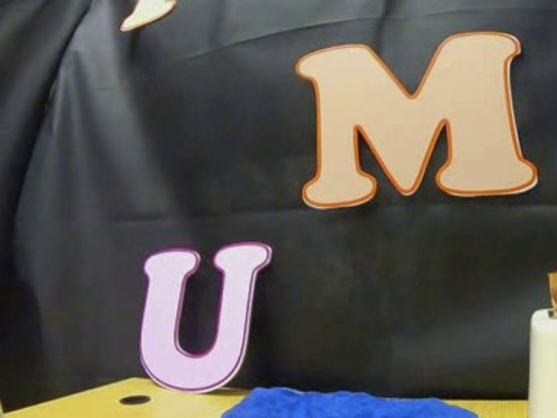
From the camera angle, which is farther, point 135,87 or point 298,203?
point 135,87

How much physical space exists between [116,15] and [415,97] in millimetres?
979

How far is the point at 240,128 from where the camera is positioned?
926 mm

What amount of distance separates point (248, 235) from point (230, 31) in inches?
21.06

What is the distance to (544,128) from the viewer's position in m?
0.645

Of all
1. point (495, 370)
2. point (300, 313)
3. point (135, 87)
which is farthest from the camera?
point (135, 87)

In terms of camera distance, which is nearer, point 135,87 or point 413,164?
point 413,164

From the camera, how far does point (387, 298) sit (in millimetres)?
741

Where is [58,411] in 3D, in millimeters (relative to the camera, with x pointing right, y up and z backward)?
(-443, -376, -718)

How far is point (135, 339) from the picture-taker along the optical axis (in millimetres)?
991

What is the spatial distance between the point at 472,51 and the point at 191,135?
23.18 inches

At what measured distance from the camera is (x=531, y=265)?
2.079 ft

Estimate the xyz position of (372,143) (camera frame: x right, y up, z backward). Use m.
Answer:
(0.154, 0.129, -0.775)

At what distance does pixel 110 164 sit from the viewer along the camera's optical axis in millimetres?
1094

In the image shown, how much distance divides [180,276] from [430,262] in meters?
0.521

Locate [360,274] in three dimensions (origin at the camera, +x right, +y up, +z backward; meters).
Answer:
(0.140, -0.125, -0.765)

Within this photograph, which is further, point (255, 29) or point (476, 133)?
point (255, 29)

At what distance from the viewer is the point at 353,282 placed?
0.770 m

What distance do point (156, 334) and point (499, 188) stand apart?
0.755m

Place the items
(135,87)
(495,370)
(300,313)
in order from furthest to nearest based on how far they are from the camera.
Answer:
(135,87) > (300,313) > (495,370)

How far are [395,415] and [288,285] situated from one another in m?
0.389

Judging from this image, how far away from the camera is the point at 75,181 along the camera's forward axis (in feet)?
3.716

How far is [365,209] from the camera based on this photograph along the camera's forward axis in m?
0.776
